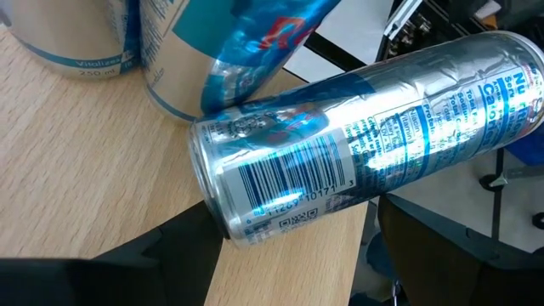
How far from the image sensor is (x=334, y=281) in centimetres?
14.7

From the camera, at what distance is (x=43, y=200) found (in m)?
0.104

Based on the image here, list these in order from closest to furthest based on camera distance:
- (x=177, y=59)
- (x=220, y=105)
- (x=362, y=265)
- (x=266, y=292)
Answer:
(x=177, y=59) → (x=220, y=105) → (x=266, y=292) → (x=362, y=265)

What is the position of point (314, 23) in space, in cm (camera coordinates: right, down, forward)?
(1.0, -3.3, 6.9)

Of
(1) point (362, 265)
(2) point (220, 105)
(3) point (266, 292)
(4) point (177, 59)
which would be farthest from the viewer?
(1) point (362, 265)

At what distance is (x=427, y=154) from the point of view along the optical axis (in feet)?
0.313

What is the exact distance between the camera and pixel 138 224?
11.5 cm

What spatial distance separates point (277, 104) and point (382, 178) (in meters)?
0.044

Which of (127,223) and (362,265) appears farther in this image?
(362,265)

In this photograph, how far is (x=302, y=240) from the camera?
14.4 centimetres

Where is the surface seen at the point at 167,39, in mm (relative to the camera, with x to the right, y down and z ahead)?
(-29, -32, 74)

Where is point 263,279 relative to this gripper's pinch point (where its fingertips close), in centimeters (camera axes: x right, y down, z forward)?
(-1.5, 4.0, 2.1)

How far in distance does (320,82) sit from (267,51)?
0.104 feet

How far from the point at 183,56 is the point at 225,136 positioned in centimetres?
2.6

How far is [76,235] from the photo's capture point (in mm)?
105

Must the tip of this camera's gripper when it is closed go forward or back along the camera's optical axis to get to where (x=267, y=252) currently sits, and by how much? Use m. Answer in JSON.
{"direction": "forward", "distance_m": 0.025}

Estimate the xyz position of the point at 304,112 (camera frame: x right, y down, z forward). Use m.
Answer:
(0.010, -0.014, 0.088)

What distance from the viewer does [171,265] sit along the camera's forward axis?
0.064 metres

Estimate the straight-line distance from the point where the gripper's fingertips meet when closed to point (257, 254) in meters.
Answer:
0.041

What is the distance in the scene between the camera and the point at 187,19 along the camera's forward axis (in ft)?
0.207

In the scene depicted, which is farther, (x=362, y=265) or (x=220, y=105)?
(x=362, y=265)

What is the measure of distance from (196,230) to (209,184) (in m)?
0.014

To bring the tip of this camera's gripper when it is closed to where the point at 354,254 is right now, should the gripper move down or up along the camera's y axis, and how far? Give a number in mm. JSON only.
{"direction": "down", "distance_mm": 37}

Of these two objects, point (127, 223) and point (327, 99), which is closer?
point (327, 99)

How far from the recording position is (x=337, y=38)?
1.295ft

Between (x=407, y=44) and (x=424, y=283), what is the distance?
0.591m

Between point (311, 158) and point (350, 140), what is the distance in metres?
0.014
